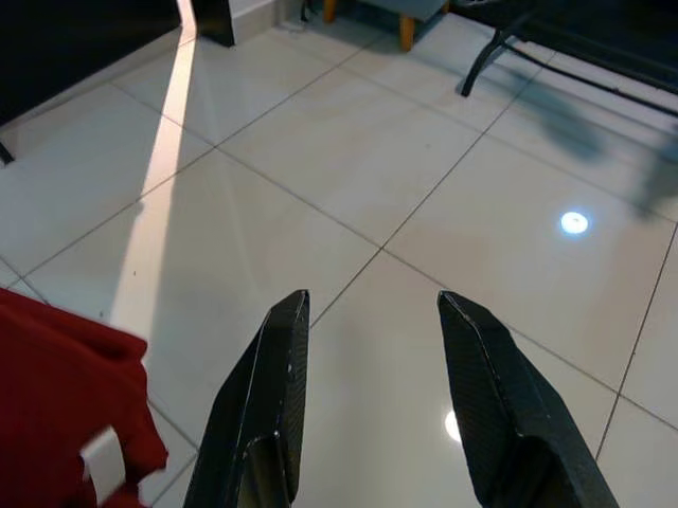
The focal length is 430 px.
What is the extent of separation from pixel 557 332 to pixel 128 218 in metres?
0.974

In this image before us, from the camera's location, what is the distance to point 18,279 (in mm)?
870

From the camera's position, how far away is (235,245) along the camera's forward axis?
0.951 m

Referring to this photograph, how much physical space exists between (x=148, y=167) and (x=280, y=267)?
1.497 ft

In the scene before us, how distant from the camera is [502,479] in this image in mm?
71

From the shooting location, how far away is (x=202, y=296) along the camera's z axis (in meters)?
0.873

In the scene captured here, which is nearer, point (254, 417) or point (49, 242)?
point (254, 417)

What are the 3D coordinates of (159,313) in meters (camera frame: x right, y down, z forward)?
(-0.360, 0.135, 0.846)

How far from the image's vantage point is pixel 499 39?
1341 millimetres

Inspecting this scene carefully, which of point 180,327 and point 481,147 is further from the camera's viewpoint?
point 481,147

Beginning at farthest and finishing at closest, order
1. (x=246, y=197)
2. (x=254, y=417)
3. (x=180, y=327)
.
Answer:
(x=246, y=197), (x=180, y=327), (x=254, y=417)

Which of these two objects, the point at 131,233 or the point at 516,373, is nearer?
the point at 516,373

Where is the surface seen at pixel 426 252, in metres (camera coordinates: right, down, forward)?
(0.200, 0.013, 0.977)

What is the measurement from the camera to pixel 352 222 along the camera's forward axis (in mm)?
1013

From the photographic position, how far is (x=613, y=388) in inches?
32.30

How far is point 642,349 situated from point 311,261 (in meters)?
0.715

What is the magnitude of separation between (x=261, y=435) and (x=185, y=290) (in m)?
0.870

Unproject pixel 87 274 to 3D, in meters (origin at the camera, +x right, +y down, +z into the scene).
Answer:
(-0.529, 0.059, 0.886)

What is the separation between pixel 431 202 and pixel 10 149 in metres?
1.081

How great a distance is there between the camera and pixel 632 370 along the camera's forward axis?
84.5 centimetres

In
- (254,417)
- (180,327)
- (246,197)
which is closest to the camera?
(254,417)

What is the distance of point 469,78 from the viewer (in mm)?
1335

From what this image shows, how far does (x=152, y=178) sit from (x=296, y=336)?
108.7 cm
